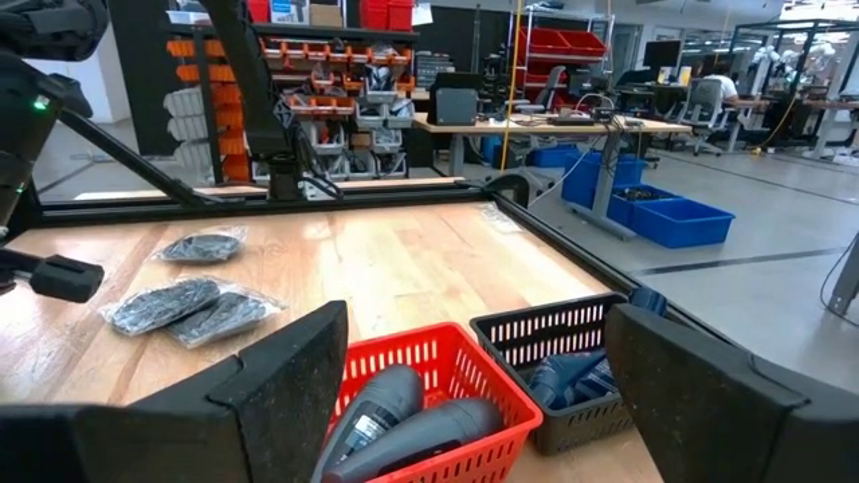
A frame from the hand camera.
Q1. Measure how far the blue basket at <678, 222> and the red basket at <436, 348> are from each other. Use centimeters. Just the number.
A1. 291.7

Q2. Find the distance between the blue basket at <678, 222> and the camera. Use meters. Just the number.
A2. 2.764

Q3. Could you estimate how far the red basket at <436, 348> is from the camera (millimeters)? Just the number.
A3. 324

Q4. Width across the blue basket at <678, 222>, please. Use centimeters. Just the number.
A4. 63.2

